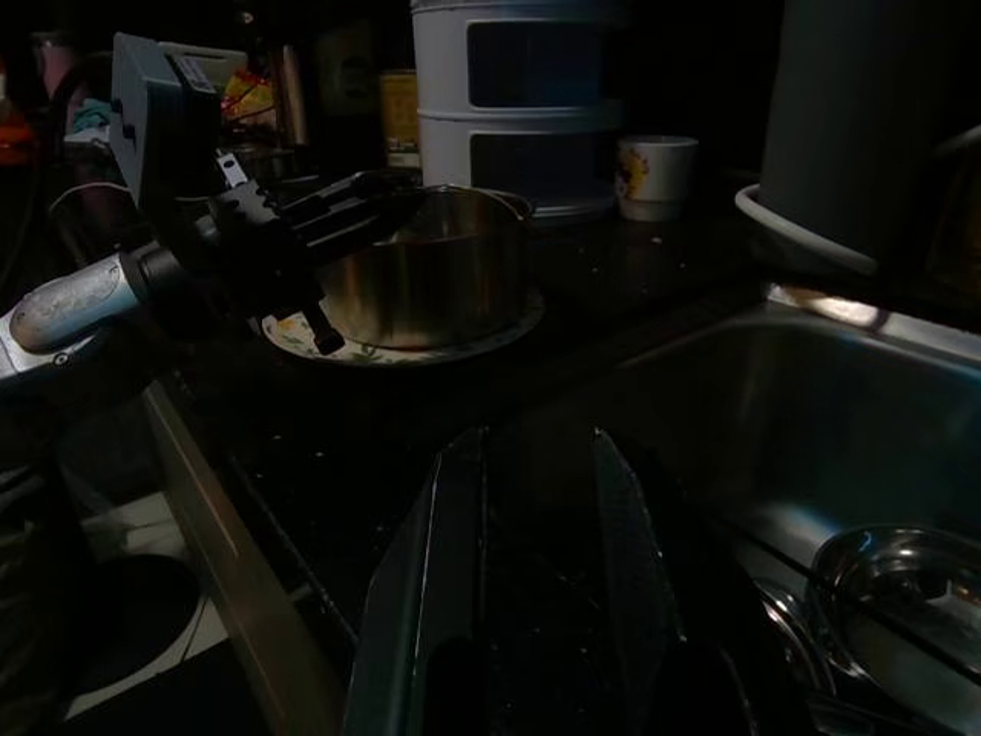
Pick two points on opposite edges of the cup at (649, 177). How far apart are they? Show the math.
Physical span: about 7.9 cm
Opposite edges: (616, 176), (689, 180)
Span in the image = sqrt((689 - 616)^2 + (180 - 176)^2) = 73 px
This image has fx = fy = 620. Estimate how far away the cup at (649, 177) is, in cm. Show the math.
Distance = focal length * physical span / span in the image = 620 * 7.9 / 73 = 67.1 cm
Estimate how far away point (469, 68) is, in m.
0.606
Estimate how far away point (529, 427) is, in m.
0.393
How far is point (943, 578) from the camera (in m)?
0.427
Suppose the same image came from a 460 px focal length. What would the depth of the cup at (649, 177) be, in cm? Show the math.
Distance = focal length * physical span / span in the image = 460 * 7.9 / 73 = 49.8 cm
